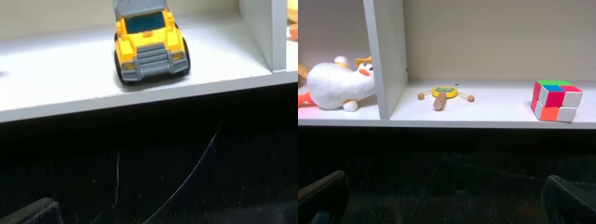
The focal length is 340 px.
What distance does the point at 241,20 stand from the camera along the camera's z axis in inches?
15.91

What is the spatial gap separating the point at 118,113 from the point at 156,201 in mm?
178

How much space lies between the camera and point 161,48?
28.9cm

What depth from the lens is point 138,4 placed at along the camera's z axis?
302mm

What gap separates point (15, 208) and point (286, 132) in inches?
11.62

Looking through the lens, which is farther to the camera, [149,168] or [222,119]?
[222,119]

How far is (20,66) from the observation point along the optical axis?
40.1 cm

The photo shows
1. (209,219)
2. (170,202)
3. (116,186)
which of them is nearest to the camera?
(209,219)

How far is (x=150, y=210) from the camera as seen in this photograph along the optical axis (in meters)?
0.32

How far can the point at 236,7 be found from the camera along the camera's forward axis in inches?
17.41

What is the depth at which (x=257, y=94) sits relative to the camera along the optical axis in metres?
0.46

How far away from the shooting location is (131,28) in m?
0.30

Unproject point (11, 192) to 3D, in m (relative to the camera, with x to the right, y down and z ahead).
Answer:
(-0.140, 0.084, 0.381)

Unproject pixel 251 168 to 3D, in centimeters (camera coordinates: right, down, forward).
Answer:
(10.5, 5.7, 33.8)

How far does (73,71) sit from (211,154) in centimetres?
16.6

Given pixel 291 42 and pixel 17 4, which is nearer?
pixel 291 42

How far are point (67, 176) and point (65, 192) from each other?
0.083 feet

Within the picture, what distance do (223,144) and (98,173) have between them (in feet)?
0.45

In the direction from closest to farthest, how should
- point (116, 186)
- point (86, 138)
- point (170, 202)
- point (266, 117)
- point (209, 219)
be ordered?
point (209, 219) < point (170, 202) < point (116, 186) < point (266, 117) < point (86, 138)

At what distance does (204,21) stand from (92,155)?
20.9 centimetres

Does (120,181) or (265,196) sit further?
(120,181)

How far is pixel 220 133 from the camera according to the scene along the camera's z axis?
0.40 metres

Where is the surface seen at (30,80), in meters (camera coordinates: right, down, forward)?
(-0.114, -0.031, 0.360)
